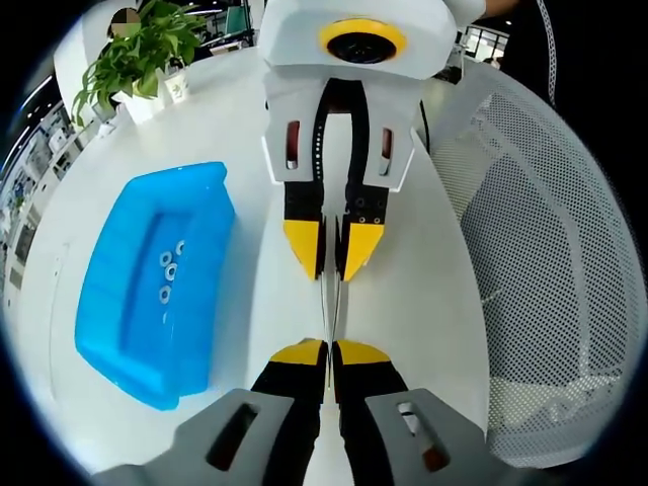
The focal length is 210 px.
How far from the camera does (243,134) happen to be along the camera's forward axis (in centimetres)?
24.9

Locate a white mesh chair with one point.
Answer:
(547,263)

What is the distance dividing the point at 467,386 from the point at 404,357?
6.3 centimetres

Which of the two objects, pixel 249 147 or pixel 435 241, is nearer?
pixel 435 241

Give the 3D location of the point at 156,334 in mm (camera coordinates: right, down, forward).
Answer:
(-135, 71, 116)

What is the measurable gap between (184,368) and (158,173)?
156mm

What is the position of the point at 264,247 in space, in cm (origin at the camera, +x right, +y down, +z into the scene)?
(-5.0, 0.3, 16.3)

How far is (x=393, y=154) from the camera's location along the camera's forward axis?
0.348 feet

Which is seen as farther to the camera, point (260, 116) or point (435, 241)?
point (260, 116)

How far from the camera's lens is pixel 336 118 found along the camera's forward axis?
0.893ft

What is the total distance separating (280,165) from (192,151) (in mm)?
221

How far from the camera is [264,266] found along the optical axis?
6.09 inches

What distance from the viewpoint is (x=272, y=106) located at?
0.09 m

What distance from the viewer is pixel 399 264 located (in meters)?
0.16

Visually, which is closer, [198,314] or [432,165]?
[198,314]

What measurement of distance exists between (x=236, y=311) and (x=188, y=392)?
0.07 metres

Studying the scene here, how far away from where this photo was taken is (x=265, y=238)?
16.7 centimetres

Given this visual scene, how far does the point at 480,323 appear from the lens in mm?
134
